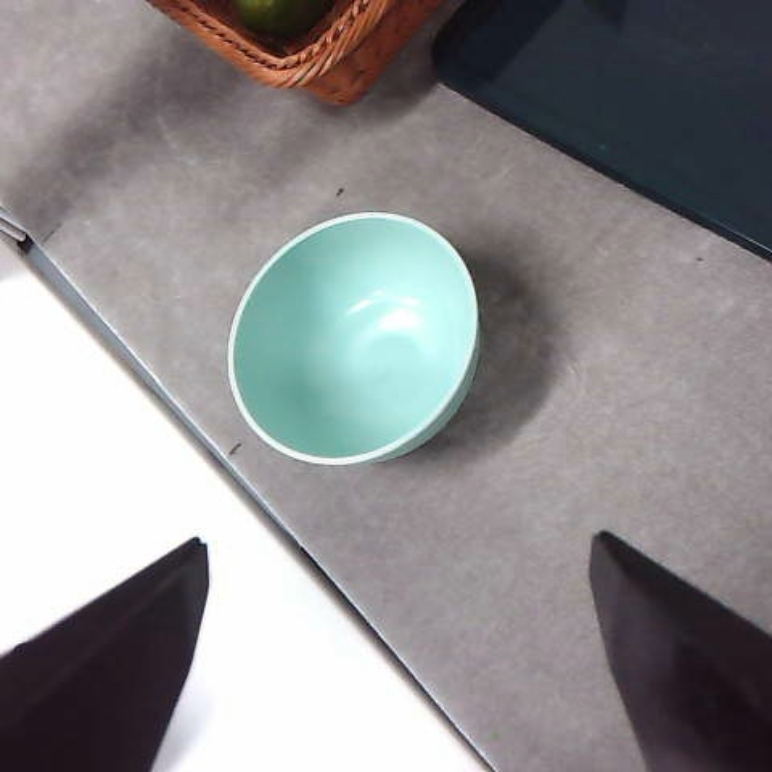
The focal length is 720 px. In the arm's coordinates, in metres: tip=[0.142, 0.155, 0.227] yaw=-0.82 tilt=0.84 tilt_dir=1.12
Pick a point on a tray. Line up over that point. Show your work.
Tray: pixel (692, 113)
Going straight down, the gripper lands at: (581, 637)
Gap right in the picture ≈ 0.074 m
Gap up in the picture ≈ 0.240 m
Picture right, in the arm's axes = (cos(yaw), sin(yaw)) = (cos(-0.82), sin(-0.82)) = (0.682, -0.731)
Picture up, in the arm's axes = (-sin(yaw), cos(yaw)) = (0.731, 0.682)
Move = gap right × picture right + gap up × picture up = 0.074 × (0.682, -0.731) + 0.240 × (0.731, 0.682) = (0.226, 0.110) m
Target = tip + move = (0.142, 0.155) + (0.226, 0.110) = (0.368, 0.265) m
Distance to move = √(0.226² + 0.110²) = 0.251 m
Lined up to begin with (within 0.02 m)? 0.251 ≥ 0.02, so no
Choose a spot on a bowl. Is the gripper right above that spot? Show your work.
Bowl: pixel (356, 338)
Going straight down, the gripper lands at: (581, 637)
Gap right in the picture ≈ -0.101 m
Gap up in the picture ≈ 0.147 m
Picture right, in the arm's axes = (cos(yaw), sin(yaw)) = (cos(-0.82), sin(-0.82)) = (0.682, -0.731)
Picture up, in the arm's axes = (-sin(yaw), cos(yaw)) = (0.731, 0.682)
Move = gap right × picture right + gap up × picture up = -0.101 × (0.682, -0.731) + 0.147 × (0.731, 0.682) = (0.039, 0.174) m
Target = tip + move = (0.142, 0.155) + (0.039, 0.174) = (0.181, 0.329) m
Distance to move = √(0.039² + 0.174²) = 0.178 m
Lined up (within 0.02 m)? 0.178 ≥ 0.02, so no
